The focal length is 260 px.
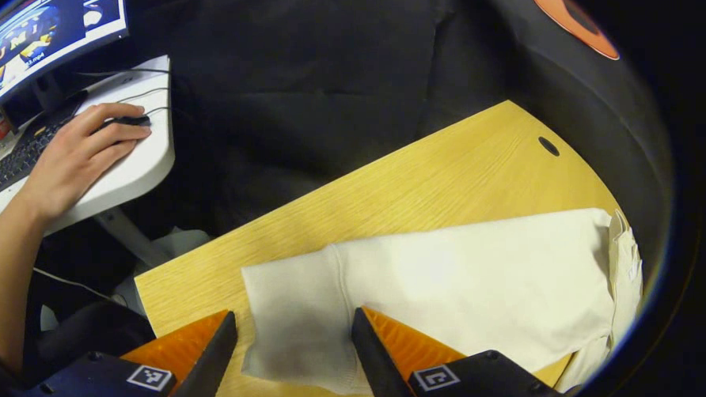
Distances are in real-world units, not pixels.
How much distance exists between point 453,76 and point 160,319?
820mm

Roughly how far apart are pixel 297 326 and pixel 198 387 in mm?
82

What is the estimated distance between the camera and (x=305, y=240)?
0.590 ft

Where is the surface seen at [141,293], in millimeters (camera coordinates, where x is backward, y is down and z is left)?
(-123, 79, 150)

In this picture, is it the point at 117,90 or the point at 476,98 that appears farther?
the point at 476,98

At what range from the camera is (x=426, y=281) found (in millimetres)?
167

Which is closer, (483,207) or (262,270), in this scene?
(262,270)

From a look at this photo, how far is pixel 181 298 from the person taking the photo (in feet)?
0.429

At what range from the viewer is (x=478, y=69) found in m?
0.543

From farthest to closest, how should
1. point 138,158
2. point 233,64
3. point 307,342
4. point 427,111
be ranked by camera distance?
point 427,111 → point 233,64 → point 138,158 → point 307,342

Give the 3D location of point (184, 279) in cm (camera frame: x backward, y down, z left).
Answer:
(-14.1, 6.5, 11.7)

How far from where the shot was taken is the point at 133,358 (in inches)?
2.04

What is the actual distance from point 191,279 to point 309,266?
0.087 m

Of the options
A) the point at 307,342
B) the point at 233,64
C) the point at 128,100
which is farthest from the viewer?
the point at 233,64

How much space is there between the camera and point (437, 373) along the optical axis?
0.216 ft

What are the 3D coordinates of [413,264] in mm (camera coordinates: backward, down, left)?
(-174, 53, -45)

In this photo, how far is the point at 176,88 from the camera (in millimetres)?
523

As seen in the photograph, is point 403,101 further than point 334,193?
Yes

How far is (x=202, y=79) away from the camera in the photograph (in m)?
0.529

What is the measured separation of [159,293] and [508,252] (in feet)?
0.936

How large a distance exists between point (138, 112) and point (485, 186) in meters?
0.416

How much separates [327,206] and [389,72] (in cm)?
59.0

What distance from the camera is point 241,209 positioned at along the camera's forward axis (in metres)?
0.960
